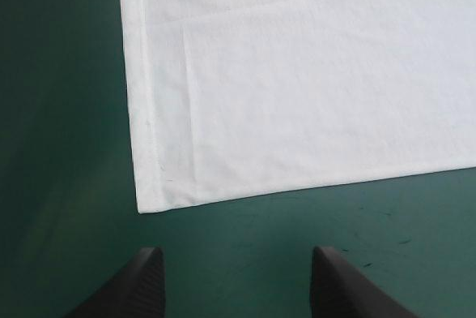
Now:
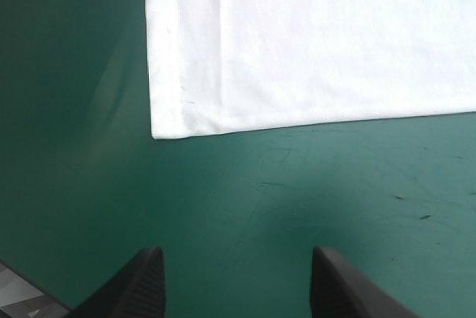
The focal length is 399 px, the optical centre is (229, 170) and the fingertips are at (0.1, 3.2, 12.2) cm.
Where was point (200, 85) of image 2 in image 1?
[176, 166]
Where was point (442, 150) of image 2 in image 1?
[374, 209]
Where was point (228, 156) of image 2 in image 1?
[203, 224]
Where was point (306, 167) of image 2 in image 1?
[269, 229]
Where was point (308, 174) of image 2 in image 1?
[271, 235]
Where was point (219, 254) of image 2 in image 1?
[201, 310]
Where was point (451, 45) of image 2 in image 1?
[373, 126]
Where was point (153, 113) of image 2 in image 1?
[138, 192]
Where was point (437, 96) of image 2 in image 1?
[366, 166]
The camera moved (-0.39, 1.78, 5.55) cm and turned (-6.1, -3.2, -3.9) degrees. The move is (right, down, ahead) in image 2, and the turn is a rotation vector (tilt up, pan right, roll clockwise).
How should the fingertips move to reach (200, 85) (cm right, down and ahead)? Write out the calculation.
In image 1: (176, 166)
Lens distortion: small
With the camera's turn undone = (176, 166) rotated by (6.1, 3.2, 3.9) degrees = (200, 121)
Parallax in y = 121 - 85 = 36 px
Pixels from centre = 121 - 170 = -49 px
Depth = (focal length * move down - pixels from centre * move ahead) / parallax = (399 * 1.78 - (-49) * 5.55) / 36 = (710.22 - (-271.95)) / 36 = 982.17 / 36 = 27.3 cm
Right of the camera = (x - centre x) * depth / focal length = (200 - 229) * 27.3 / 399 = -2.0 cm
Down from the camera = (y - centre y) * depth / focal length = (85 - 170) * 27.3 / 399 = -5.8 cm
Offset = (right, down, depth) - fingertips = (-2.0, -5.8, 27.3) - (0.1, 3.2, 12.2) = (-2.1, -9.0, 15.1) cm
Would the fingertips close on that exact spot? no
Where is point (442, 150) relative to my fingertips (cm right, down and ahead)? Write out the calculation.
In image 1: (374, 209)
Lens distortion: small
With the camera's turn undone = (374, 209) rotated by (6.1, 3.2, 3.9) degrees = (397, 177)
Parallax in x = 397 - 442 = -45 px
Pixels from centre = 397 - 229 = 168 px
Depth = (focal length * move right - pixels from centre * move ahead) / parallax = (399 * (-0.39) - 168 * 5.55) / (-45) = (-155.61 - 932.4) / (-45) = -1088.01 / (-45) = 24.2 cm
Right of the camera ≈ 12.7 cm
Down from the camera ≈ -1.2 cm
Offset = (right, down, depth) - fingertips = (12.7, -1.2, 24.2) - (0.1, 3.2, 12.2) = (12.6, -4.4, 12.0) cm
Would the fingertips close on that exact spot? no
